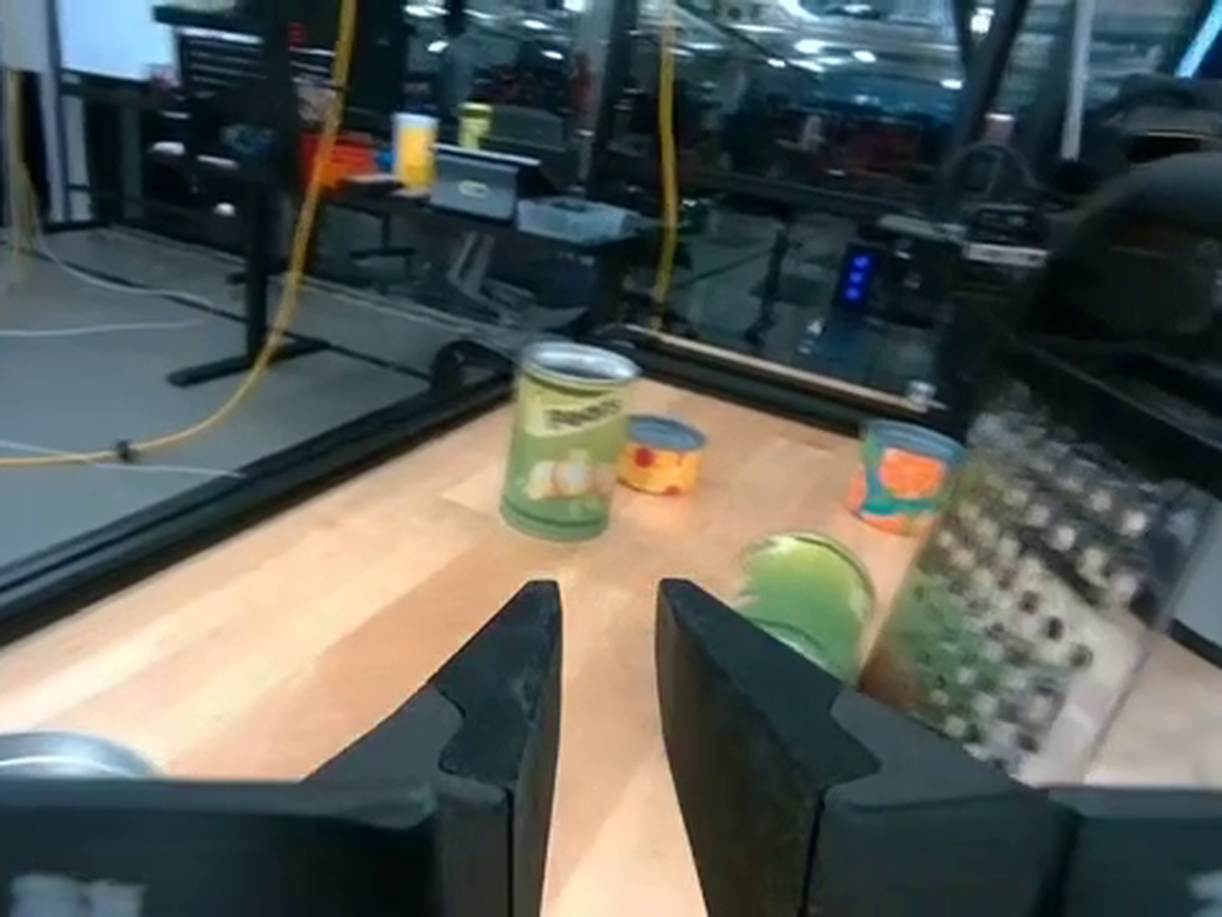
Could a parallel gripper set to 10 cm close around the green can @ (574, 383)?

yes

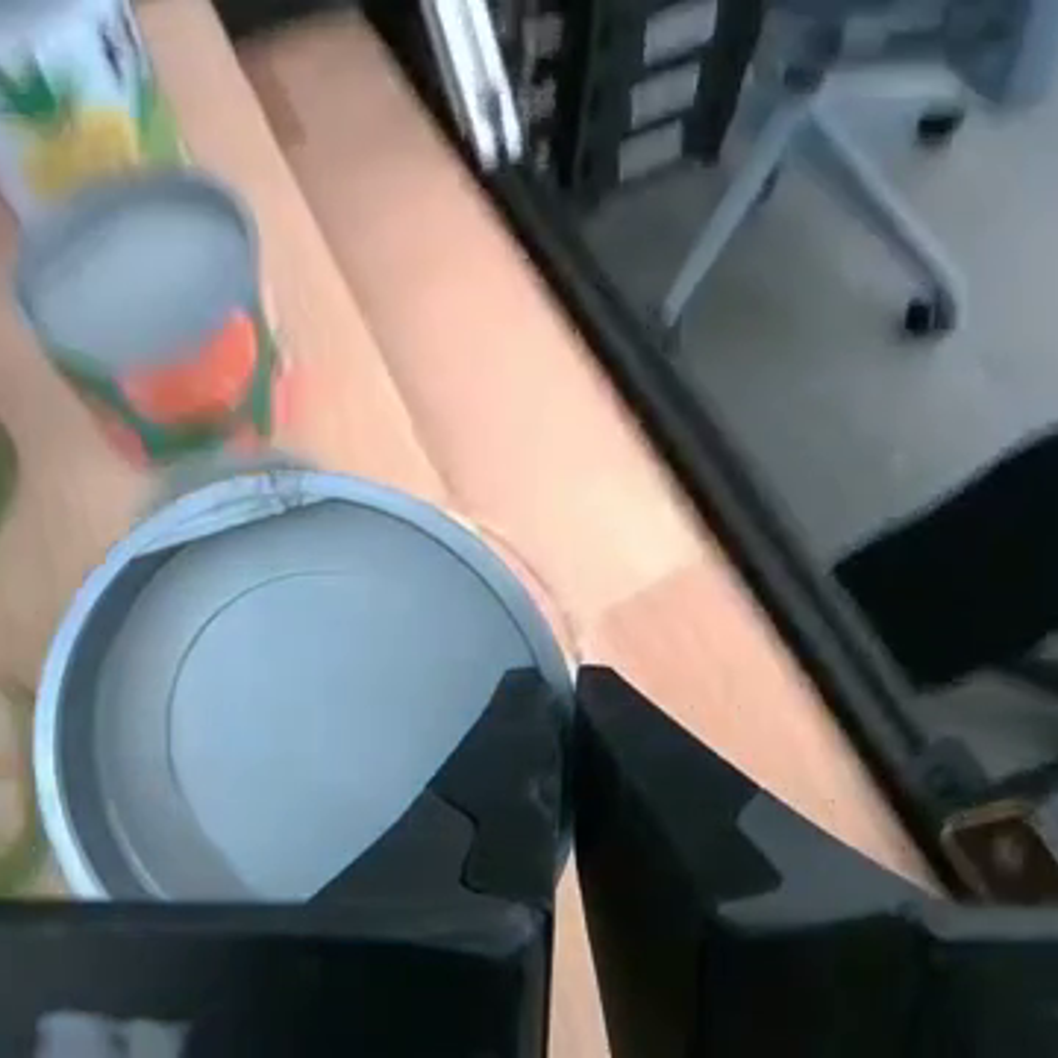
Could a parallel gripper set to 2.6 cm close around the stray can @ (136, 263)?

no

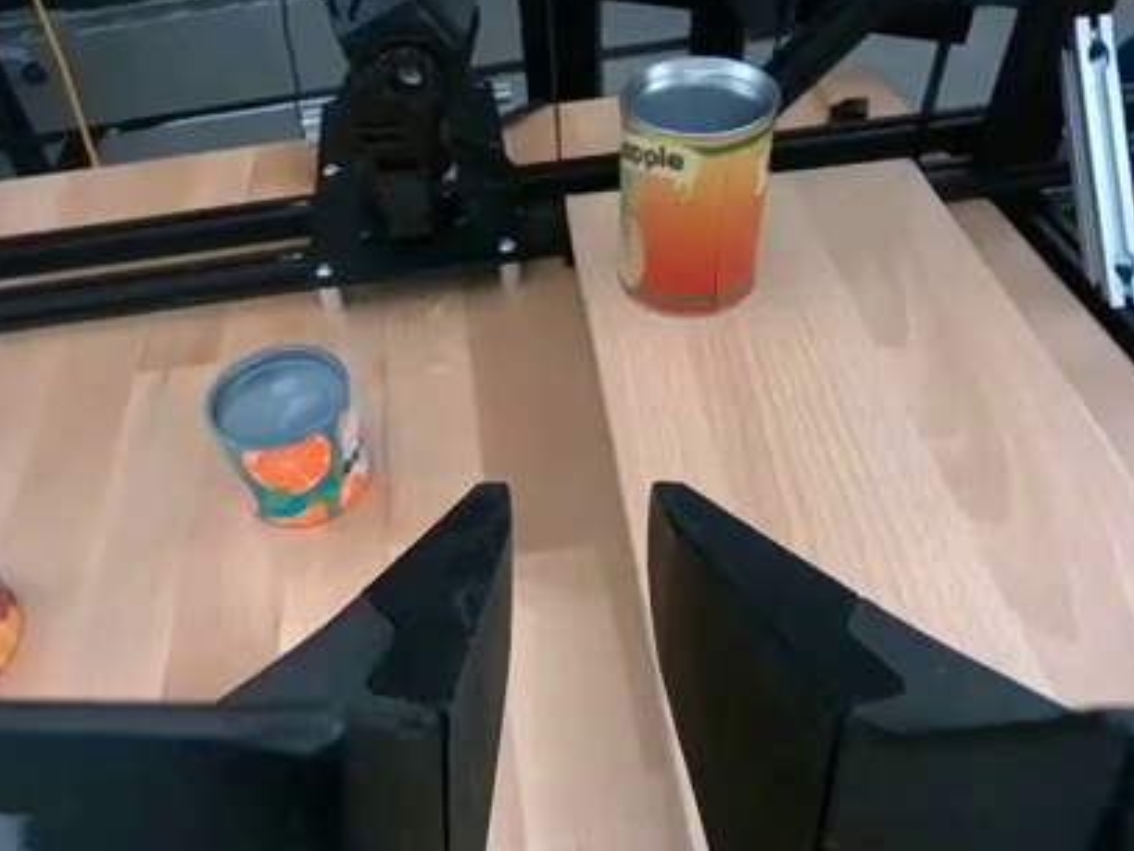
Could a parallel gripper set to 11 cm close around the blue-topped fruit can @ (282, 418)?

yes

